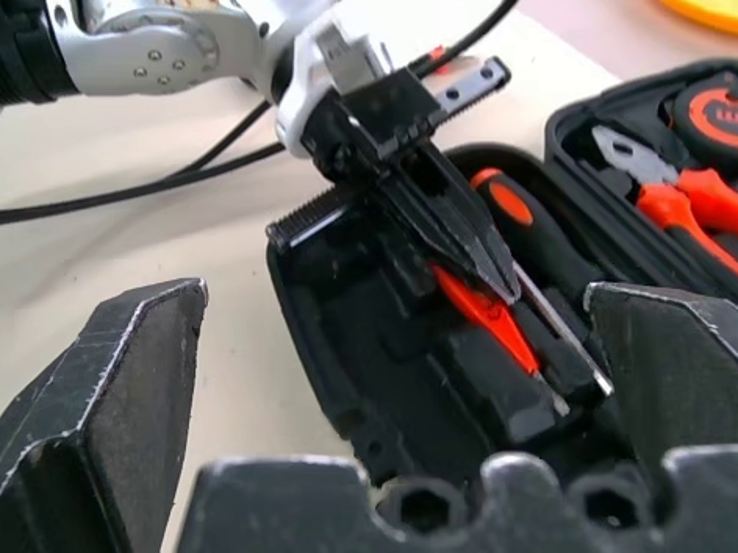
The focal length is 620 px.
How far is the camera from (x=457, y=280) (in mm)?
253

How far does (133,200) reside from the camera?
0.336 m

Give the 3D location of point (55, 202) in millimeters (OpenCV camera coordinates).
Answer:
(-174, -41, 341)

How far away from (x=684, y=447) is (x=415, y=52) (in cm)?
17.5

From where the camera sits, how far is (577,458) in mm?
213

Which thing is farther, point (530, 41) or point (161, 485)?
point (530, 41)

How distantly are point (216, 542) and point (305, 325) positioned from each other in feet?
0.651

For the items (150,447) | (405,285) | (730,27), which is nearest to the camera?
(150,447)

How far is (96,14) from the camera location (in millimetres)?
246

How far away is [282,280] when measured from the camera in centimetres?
25.6

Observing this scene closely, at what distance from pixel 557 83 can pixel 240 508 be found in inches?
15.11

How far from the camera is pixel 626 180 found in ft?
0.936

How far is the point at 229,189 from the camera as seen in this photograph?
336mm

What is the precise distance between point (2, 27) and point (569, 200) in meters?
0.245

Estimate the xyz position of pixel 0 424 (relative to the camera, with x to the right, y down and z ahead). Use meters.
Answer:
(-0.036, 0.015, 0.060)

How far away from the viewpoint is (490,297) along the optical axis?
24.6 cm

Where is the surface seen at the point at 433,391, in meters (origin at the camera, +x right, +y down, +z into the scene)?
(0.025, 0.043, 0.236)

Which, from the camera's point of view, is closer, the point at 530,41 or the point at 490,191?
the point at 490,191

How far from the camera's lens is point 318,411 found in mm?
245

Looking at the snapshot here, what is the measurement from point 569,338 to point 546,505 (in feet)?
0.649

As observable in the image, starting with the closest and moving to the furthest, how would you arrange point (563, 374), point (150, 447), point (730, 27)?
point (150, 447) → point (563, 374) → point (730, 27)

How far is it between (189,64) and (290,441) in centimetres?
16.3
